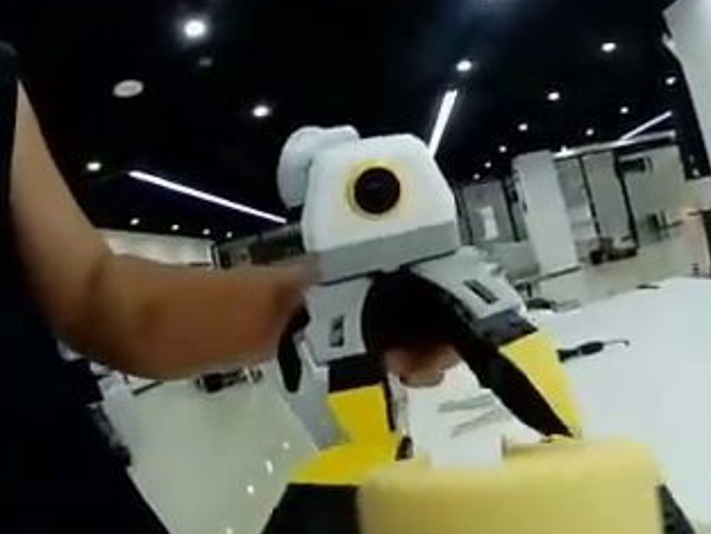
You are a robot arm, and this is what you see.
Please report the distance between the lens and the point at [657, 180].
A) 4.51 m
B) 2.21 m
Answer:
A
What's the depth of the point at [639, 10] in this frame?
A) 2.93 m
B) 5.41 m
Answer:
A
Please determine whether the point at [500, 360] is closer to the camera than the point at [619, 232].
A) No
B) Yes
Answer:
B
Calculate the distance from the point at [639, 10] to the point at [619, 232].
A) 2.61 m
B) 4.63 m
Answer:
A
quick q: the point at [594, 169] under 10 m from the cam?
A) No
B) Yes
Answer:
B
